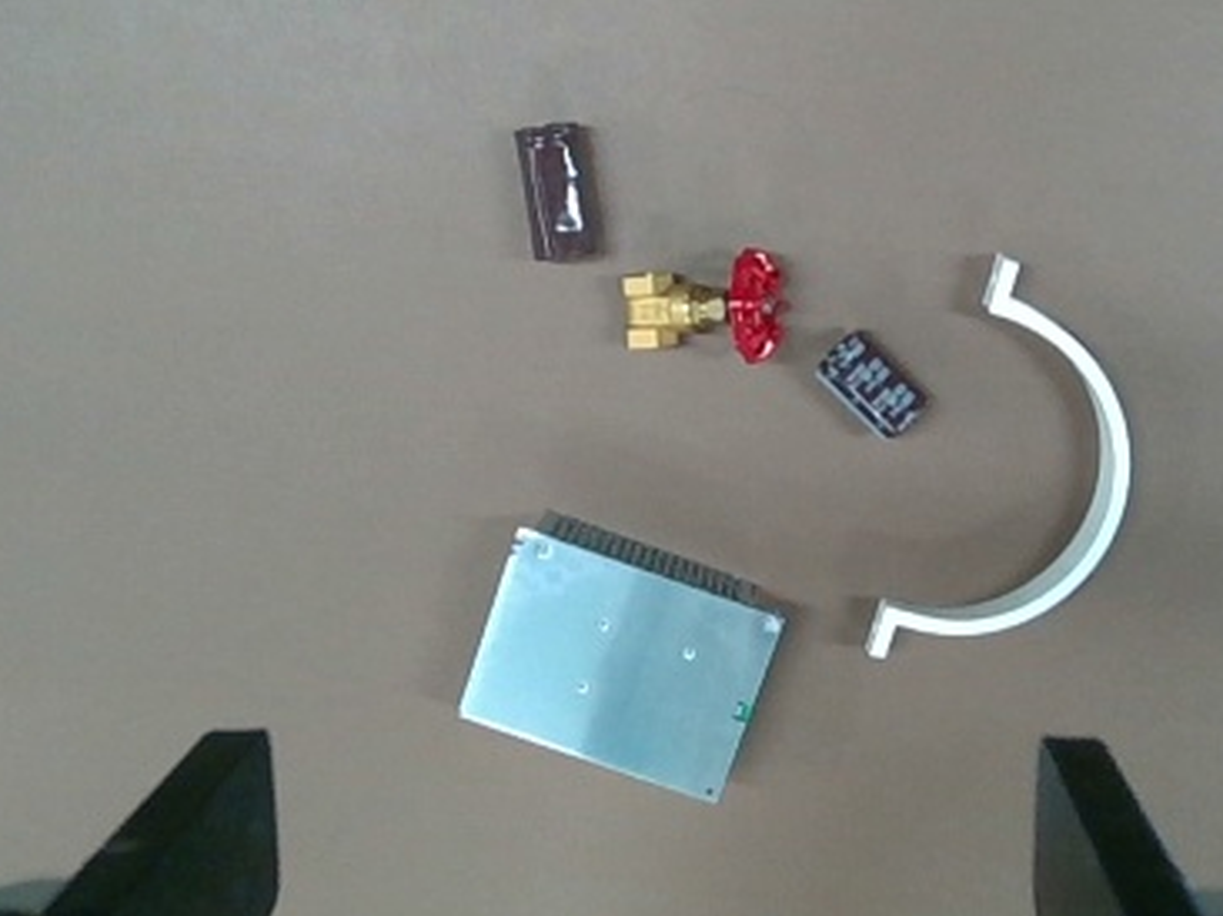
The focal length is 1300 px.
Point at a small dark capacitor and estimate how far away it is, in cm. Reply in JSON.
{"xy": [877, 386], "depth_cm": 59.6}
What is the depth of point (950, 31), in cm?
60.1
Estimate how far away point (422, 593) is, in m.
0.643
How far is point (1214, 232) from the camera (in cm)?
60.8
